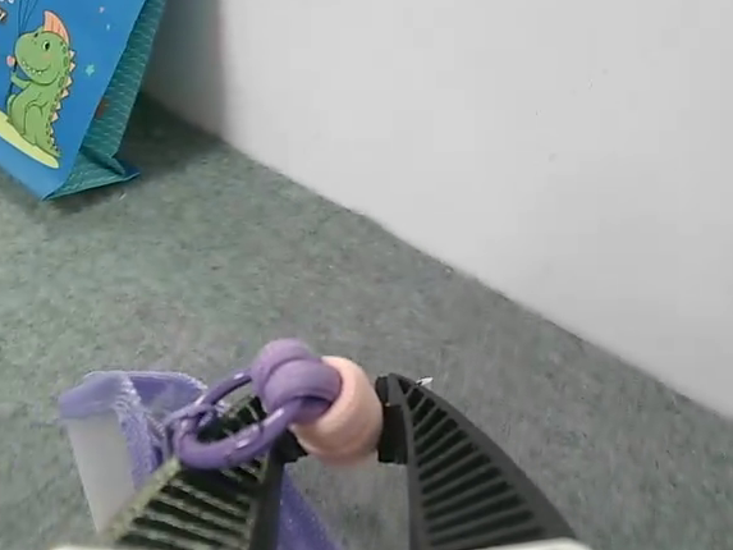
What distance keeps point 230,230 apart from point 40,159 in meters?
0.161

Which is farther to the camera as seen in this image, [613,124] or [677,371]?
[677,371]

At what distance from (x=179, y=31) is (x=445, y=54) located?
0.884ft

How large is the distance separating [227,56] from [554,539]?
510 mm

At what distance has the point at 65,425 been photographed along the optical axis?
0.357 metres

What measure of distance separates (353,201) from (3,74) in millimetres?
309

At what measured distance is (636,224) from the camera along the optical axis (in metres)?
0.371

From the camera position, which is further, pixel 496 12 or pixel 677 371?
pixel 677 371

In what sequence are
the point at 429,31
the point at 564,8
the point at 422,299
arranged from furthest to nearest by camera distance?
the point at 422,299 > the point at 429,31 > the point at 564,8

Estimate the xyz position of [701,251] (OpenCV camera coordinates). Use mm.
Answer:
(209, -15, 355)

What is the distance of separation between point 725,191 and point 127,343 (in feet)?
1.281

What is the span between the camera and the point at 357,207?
1.687 ft

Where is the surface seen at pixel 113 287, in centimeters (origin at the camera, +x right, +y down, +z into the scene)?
(-18.7, 0.9, 43.5)

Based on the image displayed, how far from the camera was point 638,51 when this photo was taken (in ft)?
1.043

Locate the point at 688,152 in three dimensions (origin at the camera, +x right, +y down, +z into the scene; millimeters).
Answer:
(187, -71, 330)

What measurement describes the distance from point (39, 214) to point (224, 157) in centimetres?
16.4

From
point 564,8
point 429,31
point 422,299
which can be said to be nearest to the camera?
point 564,8

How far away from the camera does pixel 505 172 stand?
0.408 metres

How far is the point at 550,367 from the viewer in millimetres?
420

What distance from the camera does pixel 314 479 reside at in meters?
0.347

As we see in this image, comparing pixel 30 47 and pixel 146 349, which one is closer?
pixel 146 349

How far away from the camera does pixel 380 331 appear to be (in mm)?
428

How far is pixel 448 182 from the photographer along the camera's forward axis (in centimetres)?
44.1
